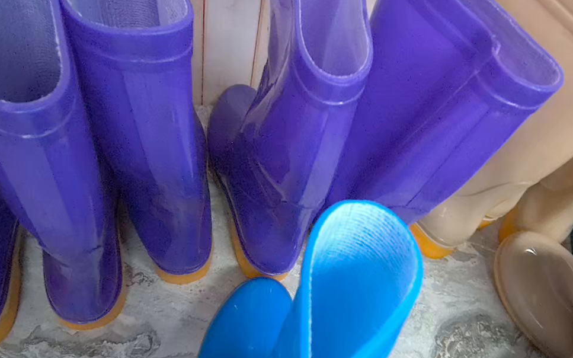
<question>Would you say point (302,217) or point (178,179) is farther from the camera?</question>
<answer>Comparing how far point (302,217) and point (178,179) are from the camera, the farther is point (302,217).</answer>
<question>How far back is point (401,141) relative to point (122,131), as seen by the camera? Report lengths in cm.</question>
<answer>Relative to the camera, point (401,141) is deeper than point (122,131) by 5.7 centimeters.</answer>
<question>How far off is point (397,226) from whoever took this picture? Report lengths in cm.</question>
<answer>The distance from the camera to point (397,226) is 11.4 centimeters.</answer>
<question>Along the viewing direction, how far away is point (260,156)? Report lengths in cm.</question>
<answer>The camera sees point (260,156) at a depth of 27.4 centimeters.</answer>
<question>What's the camera depth reading for point (93,248)? Report lengths in cm.</question>
<answer>Seen from the camera, point (93,248) lies at a depth of 23.5 centimeters.</answer>
<question>Give the 3D distance separating point (397,226) and point (302,217). Report lengths in cm.</question>
<answer>As the crow flies, point (397,226) to point (302,217) is 17.8 centimeters.</answer>
